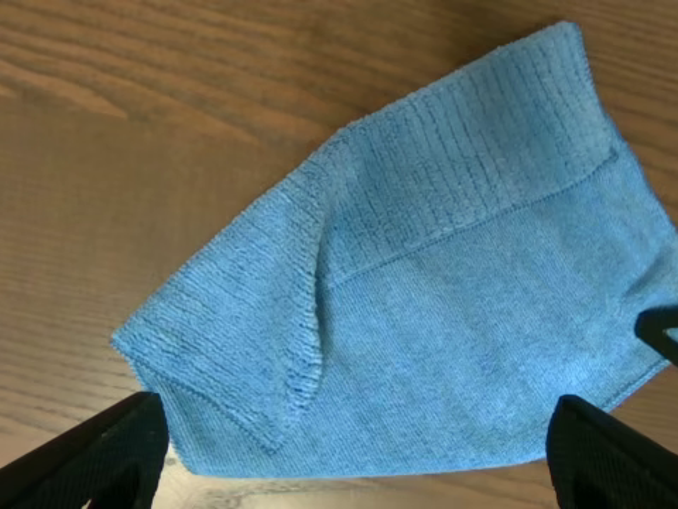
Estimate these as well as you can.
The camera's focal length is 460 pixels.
Prompt: How deep is the cloth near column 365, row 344 relative to the fingertips, in the gripper's pointing direction?
a. 14.0 centimetres
b. 7.7 centimetres
Response: a

Prompt: Compute the lateral displacement of the cloth from the center of the fingertips.
Response: 0.7 centimetres right

